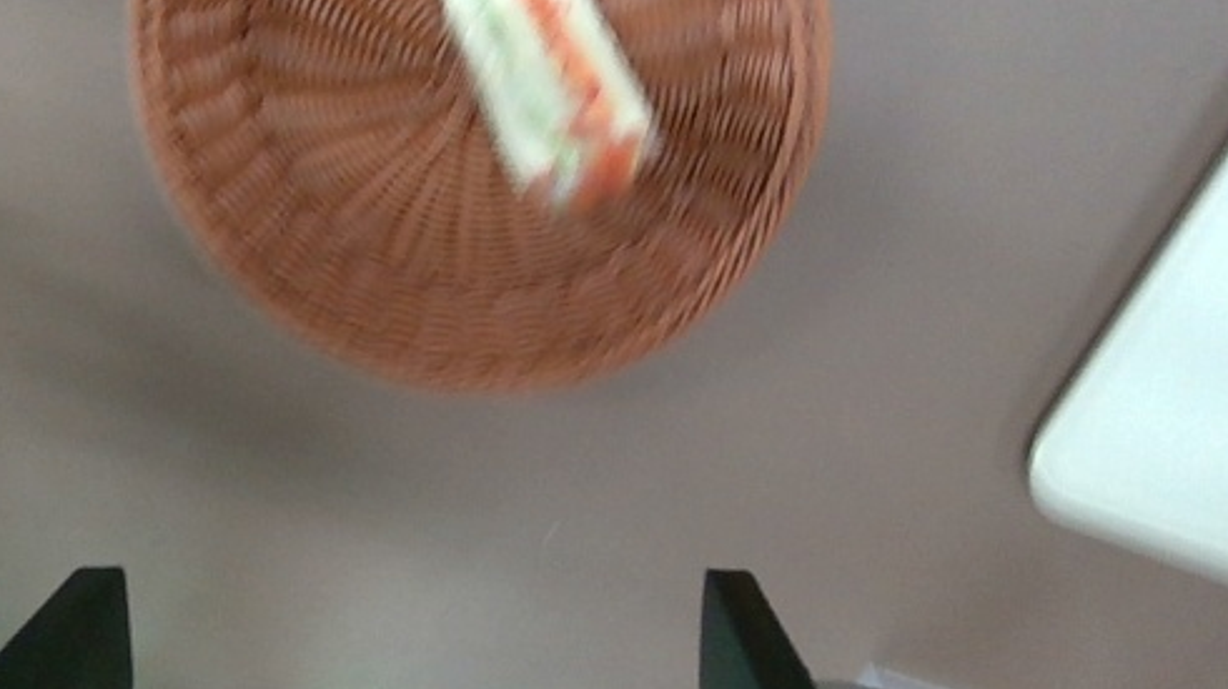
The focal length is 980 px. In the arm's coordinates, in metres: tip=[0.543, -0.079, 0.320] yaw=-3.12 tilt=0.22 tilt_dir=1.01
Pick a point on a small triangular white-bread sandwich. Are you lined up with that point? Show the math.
Small triangular white-bread sandwich: pixel (565, 101)
Where the gripper would land: (548, 146)
Gap right in the picture ≈ 0.014 m
Gap up in the picture ≈ 0.044 m
Picture right, in the arm's axes = (cos(yaw), sin(yaw)) = (cos(-3.12), sin(-3.12)) = (-1.000, -0.022)
Picture up, in the arm's axes = (-sin(yaw), cos(yaw)) = (0.022, -1.000)
Move = gap right * picture right + gap up * picture up = 0.014 * (-1.000, -0.022) + 0.044 * (0.022, -1.000) = (-0.013, -0.044) m
New position = tip + move = (0.543, -0.079) + (-0.013, -0.044) = (0.530, -0.123) m
Length of the move = sqrt((-0.013)^2 + (-0.044)^2) = 0.046 m
Lined up (within 0.02 m)? 0.046 >= 0.02, so no
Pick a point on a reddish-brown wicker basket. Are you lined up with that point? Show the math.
Reddish-brown wicker basket: pixel (319, 139)
Where the gripper would land: (548, 146)
Gap right in the picture ≈ -0.109 m
Gap up in the picture ≈ 0.005 m
Picture right, in the arm's axes = (cos(yaw), sin(yaw)) = (cos(-3.12), sin(-3.12)) = (-1.000, -0.022)
Picture up, in the arm's axes = (-sin(yaw), cos(yaw)) = (0.022, -1.000)
Move = gap right * picture right + gap up * picture up = -0.109 * (-1.000, -0.022) + 0.005 * (0.022, -1.000) = (0.109, -0.003) m
New position = tip + move = (0.543, -0.079) + (0.109, -0.003) = (0.652, -0.082) m
Length of the move = sqrt(0.109^2 + (-0.003)^2) = 0.109 m
Lined up (within 0.02 m)? 0.109 >= 0.02, so no
